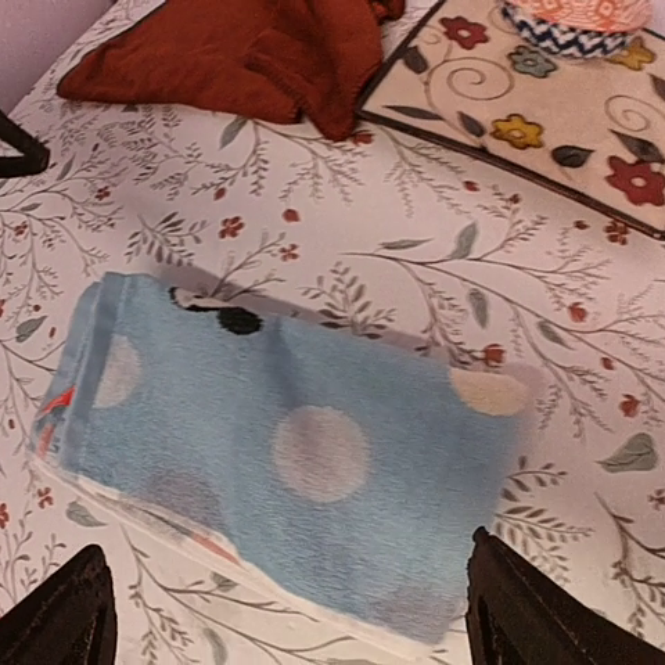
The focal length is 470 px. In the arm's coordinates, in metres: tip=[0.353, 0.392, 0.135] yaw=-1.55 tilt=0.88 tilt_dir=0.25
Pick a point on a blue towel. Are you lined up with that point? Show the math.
Blue towel: pixel (333, 450)
Spot straight below the gripper: (359, 545)
Error right in the image: about -0.010 m
Error up in the image: about 0.043 m
Image right, in the arm's axes = (cos(yaw), sin(yaw)) = (cos(-1.55), sin(-1.55)) = (0.021, -1.000)
Image up, in the arm's axes = (-sin(yaw), cos(yaw)) = (1.000, 0.021)
Move = error right * image right + error up * image up = -0.010 * (0.021, -1.000) + 0.043 * (1.000, 0.021) = (0.043, 0.011) m
New position = tip + move = (0.353, 0.392) + (0.043, 0.011) = (0.396, 0.403) m
Length of the move = sqrt(0.043^2 + 0.011^2) = 0.044 m
Lined up (within 0.02 m)? 0.044 >= 0.02, so no
